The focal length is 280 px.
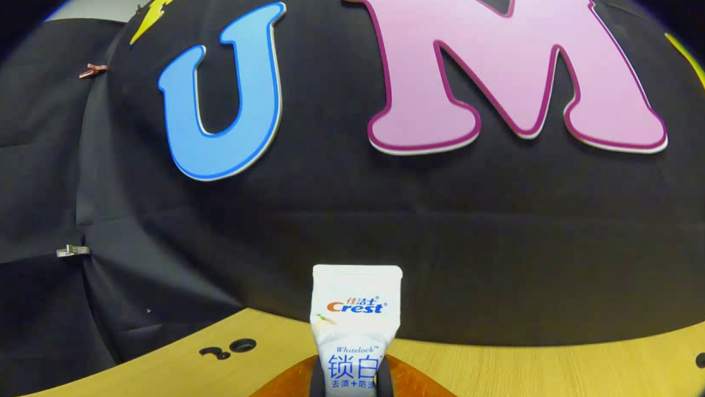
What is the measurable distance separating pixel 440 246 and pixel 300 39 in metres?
0.370

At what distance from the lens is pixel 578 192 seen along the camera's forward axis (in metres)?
0.237

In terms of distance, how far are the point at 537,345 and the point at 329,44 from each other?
0.578m

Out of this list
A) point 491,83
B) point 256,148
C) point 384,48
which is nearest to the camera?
point 491,83

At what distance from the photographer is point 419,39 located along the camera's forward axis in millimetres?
263

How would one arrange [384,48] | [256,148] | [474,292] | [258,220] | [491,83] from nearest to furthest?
[491,83] → [384,48] → [474,292] → [256,148] → [258,220]

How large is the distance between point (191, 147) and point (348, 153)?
0.942ft

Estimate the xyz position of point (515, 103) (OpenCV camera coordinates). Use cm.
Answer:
(17.0, -12.1, 24.1)

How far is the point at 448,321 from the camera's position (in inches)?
13.96

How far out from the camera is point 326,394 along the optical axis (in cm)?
9.2

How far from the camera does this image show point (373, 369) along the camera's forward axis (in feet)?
0.338

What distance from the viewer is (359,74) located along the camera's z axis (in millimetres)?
306

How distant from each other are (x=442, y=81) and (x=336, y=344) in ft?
0.960

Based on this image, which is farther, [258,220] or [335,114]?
[258,220]

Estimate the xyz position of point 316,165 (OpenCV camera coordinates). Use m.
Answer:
(-0.048, -0.050, 0.364)

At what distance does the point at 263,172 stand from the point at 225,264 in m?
0.245

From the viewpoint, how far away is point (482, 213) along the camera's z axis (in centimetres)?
29.4

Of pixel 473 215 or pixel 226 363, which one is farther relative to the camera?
pixel 226 363

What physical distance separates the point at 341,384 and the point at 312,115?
1.100ft

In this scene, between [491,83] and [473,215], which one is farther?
[473,215]

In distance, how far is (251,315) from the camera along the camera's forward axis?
0.533 metres

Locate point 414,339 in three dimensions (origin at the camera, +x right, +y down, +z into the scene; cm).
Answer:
(10.6, 26.1, 39.4)

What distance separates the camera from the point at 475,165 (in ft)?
0.929
